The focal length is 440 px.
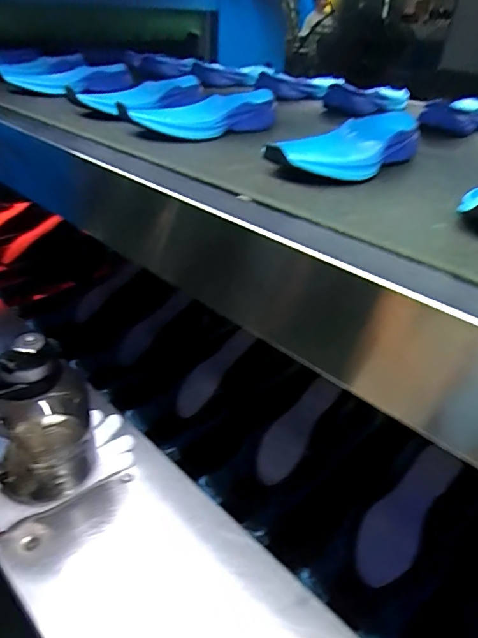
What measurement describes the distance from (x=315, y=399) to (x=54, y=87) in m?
0.723

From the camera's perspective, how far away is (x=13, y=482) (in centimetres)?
58.0

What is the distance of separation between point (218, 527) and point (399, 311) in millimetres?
438

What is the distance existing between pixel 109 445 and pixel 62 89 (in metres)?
0.627

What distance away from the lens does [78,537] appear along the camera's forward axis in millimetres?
564

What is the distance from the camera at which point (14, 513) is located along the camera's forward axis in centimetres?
56.5

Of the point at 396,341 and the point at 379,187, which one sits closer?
the point at 379,187

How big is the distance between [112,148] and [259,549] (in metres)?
0.518

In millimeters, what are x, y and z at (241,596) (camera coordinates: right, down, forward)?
(3, 327, 519)

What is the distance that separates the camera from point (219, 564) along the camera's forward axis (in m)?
0.542

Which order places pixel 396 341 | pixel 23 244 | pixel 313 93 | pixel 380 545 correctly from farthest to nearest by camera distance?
pixel 23 244 > pixel 313 93 > pixel 396 341 > pixel 380 545

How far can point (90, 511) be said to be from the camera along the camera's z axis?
592 mm

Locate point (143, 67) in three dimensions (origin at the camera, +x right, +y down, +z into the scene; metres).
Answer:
(-0.255, -0.666, 1.171)

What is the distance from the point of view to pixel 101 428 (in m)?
0.699

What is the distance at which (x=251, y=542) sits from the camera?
1.834 feet

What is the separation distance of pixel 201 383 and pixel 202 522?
29.2 centimetres

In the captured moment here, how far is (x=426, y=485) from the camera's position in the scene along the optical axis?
630 millimetres

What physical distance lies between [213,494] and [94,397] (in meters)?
0.283

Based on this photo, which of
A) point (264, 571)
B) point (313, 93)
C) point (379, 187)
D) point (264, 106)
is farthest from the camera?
point (313, 93)

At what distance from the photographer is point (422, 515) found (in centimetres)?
61.4

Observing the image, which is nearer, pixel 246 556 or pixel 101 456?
pixel 246 556

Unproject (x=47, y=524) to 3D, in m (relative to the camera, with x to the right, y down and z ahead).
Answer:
(-0.252, 0.270, 0.580)
